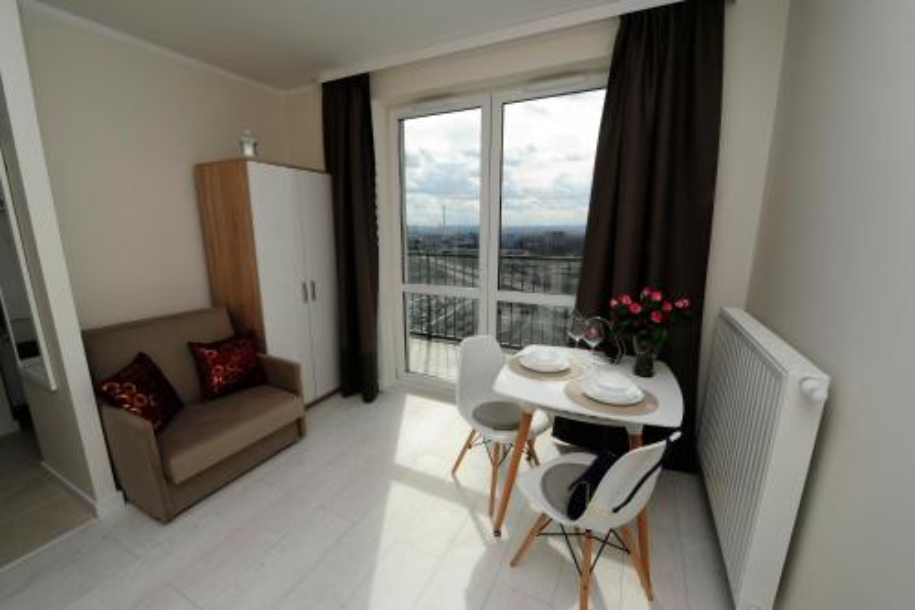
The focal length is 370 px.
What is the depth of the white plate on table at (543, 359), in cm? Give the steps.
Opposite edges: (517, 359), (570, 359)
Actual span ≈ 27.9 cm
Apparent span = 570 - 517 = 53 px
Depth = focal length * actual span / apparent span = 370 * 27.9 / 53 = 194.8 cm
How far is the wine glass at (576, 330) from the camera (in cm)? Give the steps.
Opposite edges: (578, 310), (573, 346)
Actual span ≈ 20.2 cm
Apparent span = sqrt((578 - 573)^2 + (346 - 310)^2) = 36 px
Depth = focal length * actual span / apparent span = 370 * 20.2 / 36 = 207.6 cm
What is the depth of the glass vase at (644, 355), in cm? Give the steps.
Opposite edges: (645, 339), (645, 377)
Actual span ≈ 19.2 cm
Apparent span = 377 - 339 = 38 px
Depth = focal length * actual span / apparent span = 370 * 19.2 / 38 = 186.9 cm
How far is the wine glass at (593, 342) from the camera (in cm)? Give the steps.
Opposite edges: (594, 317), (591, 369)
Actual span ≈ 28.1 cm
Apparent span = sqrt((594 - 591)^2 + (369 - 317)^2) = 52 px
Depth = focal length * actual span / apparent span = 370 * 28.1 / 52 = 199.9 cm
